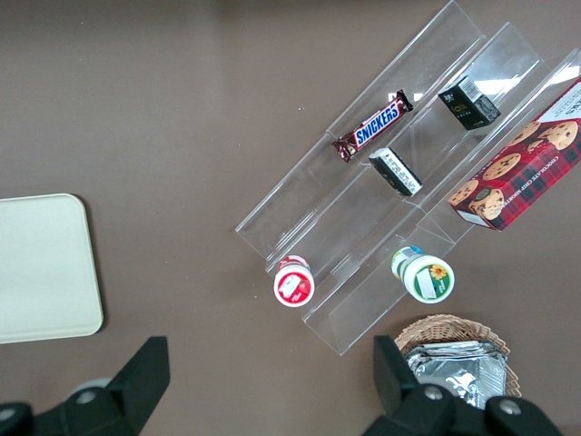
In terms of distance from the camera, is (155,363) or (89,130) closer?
(155,363)

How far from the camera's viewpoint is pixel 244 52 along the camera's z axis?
1.943 feet

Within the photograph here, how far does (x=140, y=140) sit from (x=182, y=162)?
7.7 cm

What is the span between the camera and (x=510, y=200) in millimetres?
375

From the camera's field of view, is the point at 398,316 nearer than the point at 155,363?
No

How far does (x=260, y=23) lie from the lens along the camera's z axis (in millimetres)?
587

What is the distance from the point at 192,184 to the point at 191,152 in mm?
55

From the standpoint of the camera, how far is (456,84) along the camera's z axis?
0.455 m

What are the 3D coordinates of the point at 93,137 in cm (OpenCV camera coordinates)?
(-33.9, -13.0, 60.5)

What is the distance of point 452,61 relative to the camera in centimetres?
58.3

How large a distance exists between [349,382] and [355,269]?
0.232 m

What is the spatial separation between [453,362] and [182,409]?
486 millimetres

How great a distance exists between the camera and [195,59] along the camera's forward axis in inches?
23.30

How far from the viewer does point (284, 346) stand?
650 mm

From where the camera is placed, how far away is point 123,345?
651mm

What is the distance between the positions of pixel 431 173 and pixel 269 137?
0.919 feet

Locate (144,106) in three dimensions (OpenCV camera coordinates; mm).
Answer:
(-251, -180, 600)

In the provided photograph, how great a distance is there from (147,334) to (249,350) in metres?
0.183

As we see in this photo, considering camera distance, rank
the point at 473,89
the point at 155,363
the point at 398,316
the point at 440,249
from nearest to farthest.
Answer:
1. the point at 155,363
2. the point at 473,89
3. the point at 440,249
4. the point at 398,316

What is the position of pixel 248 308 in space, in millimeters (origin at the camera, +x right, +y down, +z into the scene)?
(-85, 166, 641)

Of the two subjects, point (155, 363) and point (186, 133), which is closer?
point (155, 363)

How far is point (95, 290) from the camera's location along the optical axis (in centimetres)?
63.3

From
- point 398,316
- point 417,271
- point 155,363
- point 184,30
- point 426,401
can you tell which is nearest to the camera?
point 426,401
